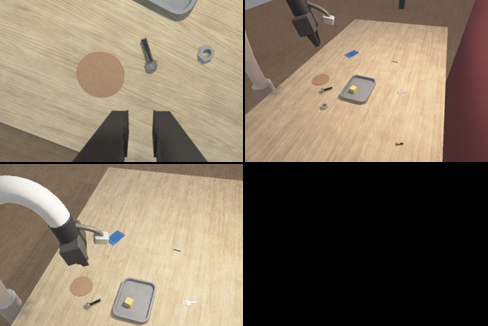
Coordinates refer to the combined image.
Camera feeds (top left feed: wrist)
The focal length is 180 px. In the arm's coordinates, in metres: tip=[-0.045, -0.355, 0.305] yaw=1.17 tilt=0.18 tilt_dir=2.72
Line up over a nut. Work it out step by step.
Nut: pixel (210, 54)
Where the gripper would land: (140, 44)
Error right in the picture ≈ 0.126 m
Error up in the picture ≈ -0.016 m
Picture right, in the arm's axes = (cos(yaw), sin(yaw)) = (cos(1.17), sin(1.17)) = (0.390, 0.921)
Picture up, in the arm's axes = (-sin(yaw), cos(yaw)) = (-0.921, 0.390)
Move = error right × picture right + error up × picture up = 0.126 × (0.390, 0.921) + (-0.016) × (-0.921, 0.390) = (0.064, 0.110) m
Target = tip + move = (-0.045, -0.355) + (0.064, 0.110) = (0.019, -0.245) m
Distance to move = √(0.064² + 0.110²) = 0.127 m
Lined up before the move (within 0.02 m)? 0.127 ≥ 0.02, so no
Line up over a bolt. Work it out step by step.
Bolt: pixel (148, 55)
Where the gripper would land: (140, 44)
Error right in the picture ≈ 0.014 m
Error up in the picture ≈ -0.018 m
Picture right, in the arm's axes = (cos(yaw), sin(yaw)) = (cos(1.17), sin(1.17)) = (0.390, 0.921)
Picture up, in the arm's axes = (-sin(yaw), cos(yaw)) = (-0.921, 0.390)
Move = error right × picture right + error up × picture up = 0.014 × (0.390, 0.921) + (-0.018) × (-0.921, 0.390) = (0.022, 0.006) m
Target = tip + move = (-0.045, -0.355) + (0.022, 0.006) = (-0.023, -0.349) m
Distance to move = √(0.022² + 0.006²) = 0.023 m
Lined up before the move (within 0.02 m)? 0.023 ≥ 0.02, so no
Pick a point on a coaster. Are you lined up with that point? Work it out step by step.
Coaster: pixel (100, 74)
Where the gripper would land: (140, 44)
Error right in the picture ≈ -0.077 m
Error up in the picture ≈ -0.057 m
Picture right, in the arm's axes = (cos(yaw), sin(yaw)) = (cos(1.17), sin(1.17)) = (0.390, 0.921)
Picture up, in the arm's axes = (-sin(yaw), cos(yaw)) = (-0.921, 0.390)
Move = error right × picture right + error up × picture up = -0.077 × (0.390, 0.921) + (-0.057) × (-0.921, 0.390) = (0.022, -0.093) m
Target = tip + move = (-0.045, -0.355) + (0.022, -0.093) = (-0.023, -0.448) m
Distance to move = √(0.022² + (-0.093)²) = 0.096 m
Lined up (within 0.02 m)? 0.096 ≥ 0.02, so no
